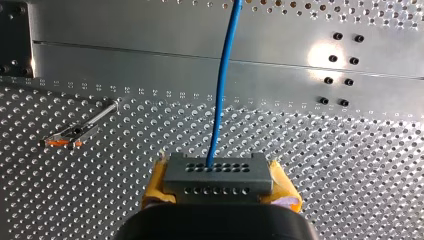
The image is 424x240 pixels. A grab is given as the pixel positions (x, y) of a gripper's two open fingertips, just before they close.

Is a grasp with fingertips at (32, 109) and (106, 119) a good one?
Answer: No

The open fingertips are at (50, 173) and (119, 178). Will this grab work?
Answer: No

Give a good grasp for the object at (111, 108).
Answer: [[71, 117], [72, 151]]

